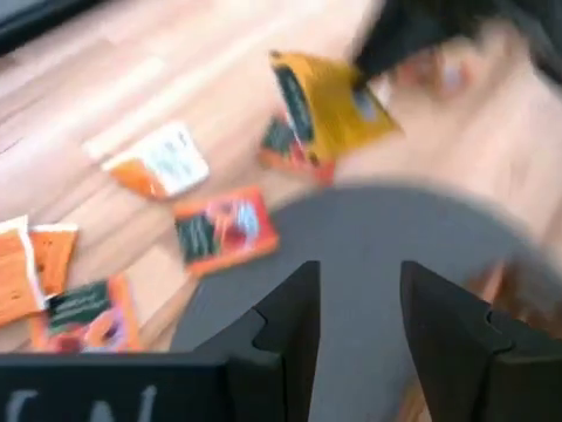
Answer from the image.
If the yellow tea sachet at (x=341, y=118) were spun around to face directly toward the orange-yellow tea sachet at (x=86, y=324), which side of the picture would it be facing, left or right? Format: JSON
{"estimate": "left"}
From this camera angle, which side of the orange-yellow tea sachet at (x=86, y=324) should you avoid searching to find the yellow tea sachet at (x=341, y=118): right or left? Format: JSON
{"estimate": "left"}
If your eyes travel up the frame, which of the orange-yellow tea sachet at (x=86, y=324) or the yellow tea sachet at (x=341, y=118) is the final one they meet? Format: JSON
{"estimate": "the yellow tea sachet"}
